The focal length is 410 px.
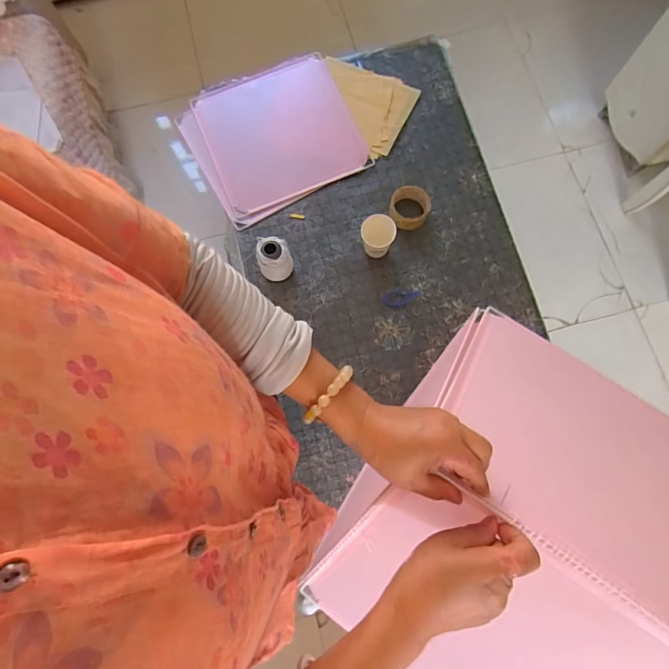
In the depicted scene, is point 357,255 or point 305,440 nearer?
point 305,440

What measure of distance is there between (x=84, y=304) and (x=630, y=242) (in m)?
1.801

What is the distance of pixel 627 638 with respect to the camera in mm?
405

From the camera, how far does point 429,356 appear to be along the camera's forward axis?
2.945 feet

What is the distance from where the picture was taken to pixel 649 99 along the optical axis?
4.406 feet

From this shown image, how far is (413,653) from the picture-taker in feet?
1.014

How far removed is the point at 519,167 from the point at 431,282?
91.6 cm

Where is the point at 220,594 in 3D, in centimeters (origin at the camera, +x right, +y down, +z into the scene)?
(-5.4, 12.3, 19.5)

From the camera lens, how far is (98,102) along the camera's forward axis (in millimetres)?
1463

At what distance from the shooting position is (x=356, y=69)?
1.054 metres

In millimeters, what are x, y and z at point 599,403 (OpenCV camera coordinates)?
(375, 97, 583)

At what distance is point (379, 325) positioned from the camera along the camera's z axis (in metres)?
0.901

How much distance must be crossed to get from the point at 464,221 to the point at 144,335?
899 millimetres

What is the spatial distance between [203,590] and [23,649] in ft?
0.226

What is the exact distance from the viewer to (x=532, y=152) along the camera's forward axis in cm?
155.2

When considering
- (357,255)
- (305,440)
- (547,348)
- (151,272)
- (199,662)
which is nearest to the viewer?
(199,662)

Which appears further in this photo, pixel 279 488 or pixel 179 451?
pixel 279 488

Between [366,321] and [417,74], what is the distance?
0.674m

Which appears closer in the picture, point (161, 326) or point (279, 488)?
point (161, 326)

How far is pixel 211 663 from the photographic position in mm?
179

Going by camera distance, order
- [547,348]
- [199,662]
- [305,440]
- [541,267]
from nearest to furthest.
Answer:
[199,662] → [547,348] → [305,440] → [541,267]

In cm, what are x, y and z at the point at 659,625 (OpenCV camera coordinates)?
(25.9, 23.2, 32.9)

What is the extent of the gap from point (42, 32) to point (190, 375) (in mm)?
1540
